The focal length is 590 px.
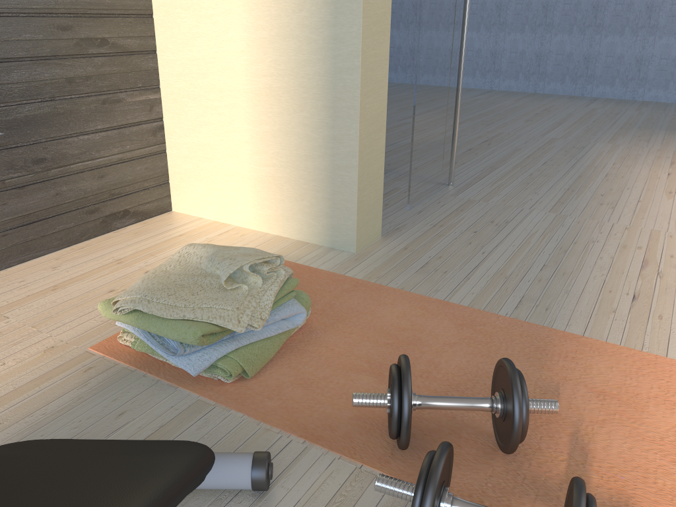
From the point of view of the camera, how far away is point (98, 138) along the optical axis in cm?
208

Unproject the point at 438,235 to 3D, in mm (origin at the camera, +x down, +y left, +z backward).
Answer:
(-69, -383, -2226)

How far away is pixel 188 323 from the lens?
127 cm

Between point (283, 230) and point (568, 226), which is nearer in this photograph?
point (283, 230)

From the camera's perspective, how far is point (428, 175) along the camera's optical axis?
2576 mm

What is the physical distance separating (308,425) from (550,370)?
1.97ft

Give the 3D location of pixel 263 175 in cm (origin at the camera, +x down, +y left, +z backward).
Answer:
(-28, 27, -215)

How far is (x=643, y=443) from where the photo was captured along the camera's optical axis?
1.15 metres

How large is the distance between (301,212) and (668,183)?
2.03 meters

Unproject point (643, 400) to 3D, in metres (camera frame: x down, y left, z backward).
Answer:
(0.32, -0.66, -1.27)

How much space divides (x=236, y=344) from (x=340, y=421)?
0.99 ft

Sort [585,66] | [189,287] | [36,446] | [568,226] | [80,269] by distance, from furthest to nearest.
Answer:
[585,66], [568,226], [80,269], [189,287], [36,446]

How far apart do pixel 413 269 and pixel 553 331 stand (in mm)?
520

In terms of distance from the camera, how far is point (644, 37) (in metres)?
5.85

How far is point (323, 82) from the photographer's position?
1896mm

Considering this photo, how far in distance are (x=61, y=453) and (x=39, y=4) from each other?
1515 mm

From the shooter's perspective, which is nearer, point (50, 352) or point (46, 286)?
point (50, 352)

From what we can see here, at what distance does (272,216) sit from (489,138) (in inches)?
91.5

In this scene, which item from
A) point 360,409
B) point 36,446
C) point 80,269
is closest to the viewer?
point 36,446

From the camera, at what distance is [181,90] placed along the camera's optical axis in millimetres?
2219

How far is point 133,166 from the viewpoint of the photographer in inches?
87.9

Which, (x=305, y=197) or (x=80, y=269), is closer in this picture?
(x=80, y=269)

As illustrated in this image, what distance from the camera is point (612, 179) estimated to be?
9.99 feet
